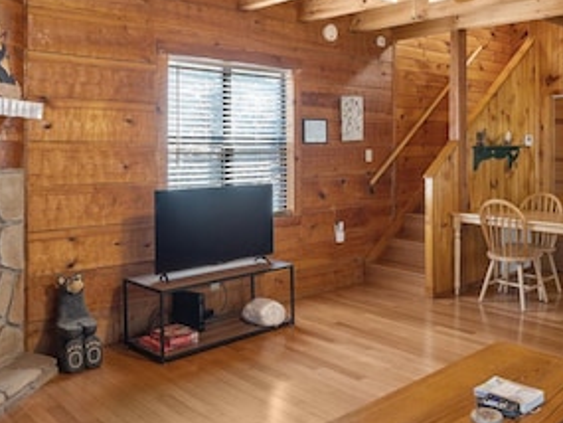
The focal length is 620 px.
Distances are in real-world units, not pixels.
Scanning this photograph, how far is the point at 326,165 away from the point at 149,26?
1.92 meters

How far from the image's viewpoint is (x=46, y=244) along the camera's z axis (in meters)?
4.14

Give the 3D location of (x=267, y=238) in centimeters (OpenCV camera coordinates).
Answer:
(-8, 20, 479)

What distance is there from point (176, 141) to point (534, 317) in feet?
9.92

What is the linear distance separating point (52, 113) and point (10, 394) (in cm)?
165

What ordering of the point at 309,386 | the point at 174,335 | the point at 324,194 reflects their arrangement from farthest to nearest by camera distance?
the point at 324,194 > the point at 174,335 > the point at 309,386

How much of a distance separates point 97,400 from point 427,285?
2.96 meters

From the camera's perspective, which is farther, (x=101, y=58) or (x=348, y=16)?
(x=348, y=16)

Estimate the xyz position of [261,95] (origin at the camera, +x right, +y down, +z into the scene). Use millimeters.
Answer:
(-137, -949, 5157)

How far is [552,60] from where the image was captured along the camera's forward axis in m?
6.26

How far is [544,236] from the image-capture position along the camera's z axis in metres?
6.00

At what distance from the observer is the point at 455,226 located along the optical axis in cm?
544

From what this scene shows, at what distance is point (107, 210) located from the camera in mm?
4376

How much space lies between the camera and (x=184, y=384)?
3.68m

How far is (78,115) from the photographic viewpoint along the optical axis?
419 centimetres

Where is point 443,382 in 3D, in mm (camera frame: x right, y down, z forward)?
(644, 674, 2411)

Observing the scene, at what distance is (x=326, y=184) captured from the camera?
5.58 m

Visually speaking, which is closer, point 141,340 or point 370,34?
point 141,340

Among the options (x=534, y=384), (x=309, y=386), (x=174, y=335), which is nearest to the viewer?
(x=534, y=384)

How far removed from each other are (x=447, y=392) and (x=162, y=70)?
3141 millimetres

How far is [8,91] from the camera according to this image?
3.64m

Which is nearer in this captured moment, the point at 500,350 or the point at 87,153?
the point at 500,350

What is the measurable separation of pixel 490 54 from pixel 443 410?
580 centimetres
